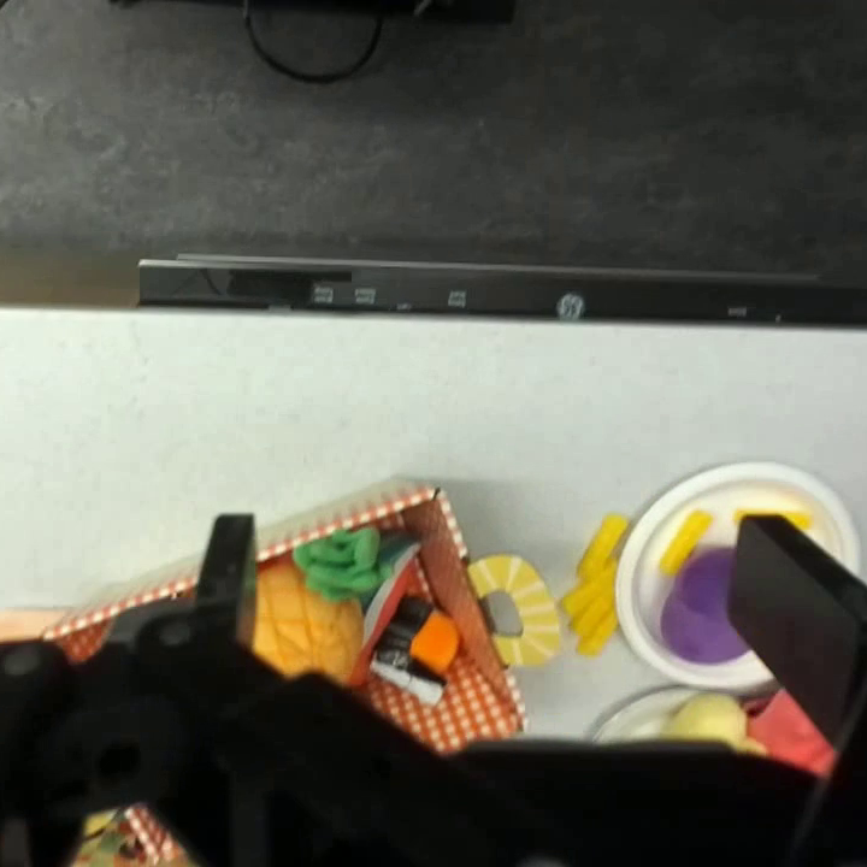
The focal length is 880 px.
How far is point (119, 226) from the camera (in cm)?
150.1
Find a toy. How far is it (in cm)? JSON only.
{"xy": [502, 573], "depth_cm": 52.6}
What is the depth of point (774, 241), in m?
1.513
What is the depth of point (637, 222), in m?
1.496
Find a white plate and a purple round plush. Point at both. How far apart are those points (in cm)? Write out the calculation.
White plate: pixel (738, 485), depth ~ 63.0 cm
Purple round plush: pixel (701, 636), depth ~ 60.0 cm
Difference in the image plane ~ 10.8 cm
Depth difference = 63.0 - 60.0 = 3.0 cm
Straight-line distance = sqrt(difference in the image plane**2 + depth difference**2) = sqrt(10.8**2 + 3.0**2) = 11.2 cm
